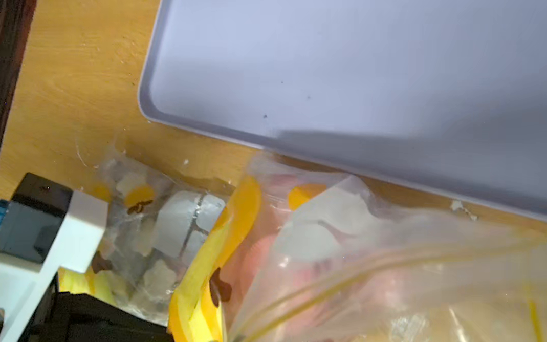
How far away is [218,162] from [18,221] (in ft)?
0.597

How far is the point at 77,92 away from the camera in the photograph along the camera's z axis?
1.449ft

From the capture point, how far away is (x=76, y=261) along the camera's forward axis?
0.487 feet

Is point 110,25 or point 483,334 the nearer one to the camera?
point 483,334

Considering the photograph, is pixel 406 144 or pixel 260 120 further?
pixel 260 120

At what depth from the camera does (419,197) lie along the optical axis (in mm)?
227

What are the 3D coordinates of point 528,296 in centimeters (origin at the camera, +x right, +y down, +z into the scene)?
(12.3, 5.8, 19.4)

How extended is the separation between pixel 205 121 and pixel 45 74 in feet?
1.197

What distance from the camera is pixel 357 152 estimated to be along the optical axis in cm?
24.6

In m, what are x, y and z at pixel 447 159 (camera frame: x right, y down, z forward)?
(0.099, -0.007, 0.221)

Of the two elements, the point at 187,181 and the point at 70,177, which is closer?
the point at 187,181

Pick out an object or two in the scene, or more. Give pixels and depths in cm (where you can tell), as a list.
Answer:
- ziploc bag (412, 286)
- tray (412, 20): 24.1 cm

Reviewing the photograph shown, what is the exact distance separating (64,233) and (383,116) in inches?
7.92

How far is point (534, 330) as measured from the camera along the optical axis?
19.2cm

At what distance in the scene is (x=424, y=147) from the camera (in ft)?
0.748

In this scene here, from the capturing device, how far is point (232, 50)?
31.0 cm

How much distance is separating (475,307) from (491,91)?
11.1 centimetres

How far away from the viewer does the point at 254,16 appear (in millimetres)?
304
